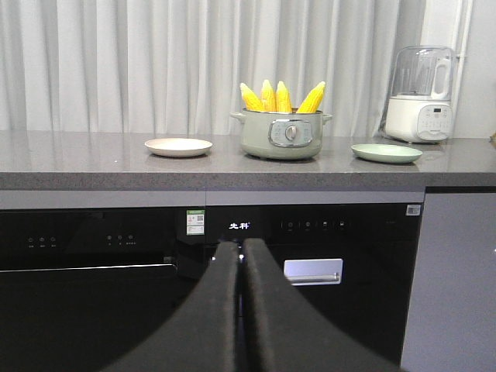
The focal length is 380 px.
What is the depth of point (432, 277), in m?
1.100
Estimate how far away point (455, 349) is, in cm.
117.9
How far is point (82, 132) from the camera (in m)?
1.439
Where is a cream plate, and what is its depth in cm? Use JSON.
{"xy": [174, 147], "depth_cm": 114.0}
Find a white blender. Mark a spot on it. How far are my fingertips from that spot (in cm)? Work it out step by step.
Where the fingertips would meet: at (239, 265), depth: about 12.0 cm
White blender: at (419, 116), depth: about 142.7 cm
Forward = object depth - fingertip depth = 142.7 - 12.0 = 130.7 cm
Right of the fingertips: about 66.6 cm
Down from the fingertips: about -22.5 cm
Distance = sqrt(forward^2 + right^2 + down^2) = sqrt(130.7^2 + 66.6^2 + (-22.5)^2) = 148.4 cm
